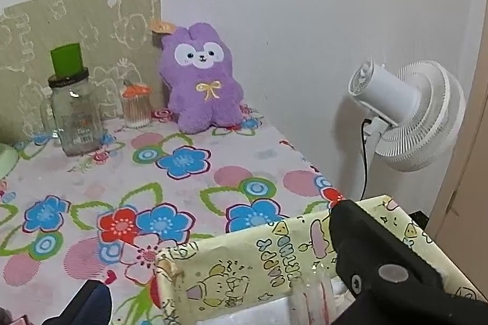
the purple plush z distance from camera ... 0.552 metres.
true width of the purple plush ... 0.120 metres.
